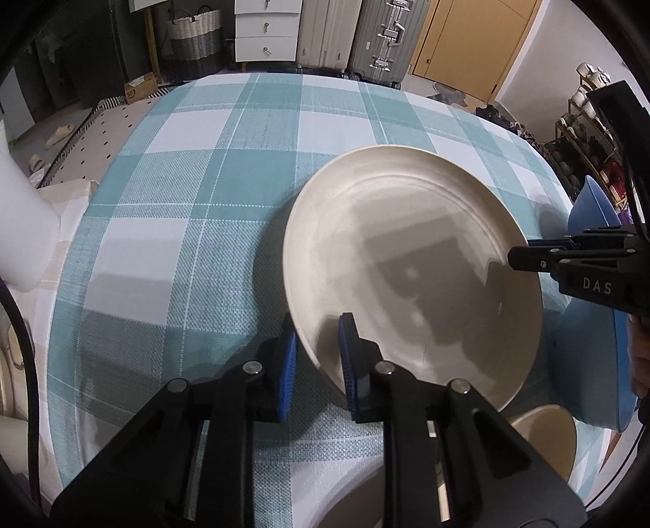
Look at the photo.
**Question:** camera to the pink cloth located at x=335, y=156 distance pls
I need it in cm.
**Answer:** The camera can't see the pink cloth from here.

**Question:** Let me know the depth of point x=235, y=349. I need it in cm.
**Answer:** Around 13.9 centimetres

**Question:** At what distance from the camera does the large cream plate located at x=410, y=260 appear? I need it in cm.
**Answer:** Around 17.6 centimetres

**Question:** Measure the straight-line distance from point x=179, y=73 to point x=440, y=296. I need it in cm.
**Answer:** Around 202.8 centimetres

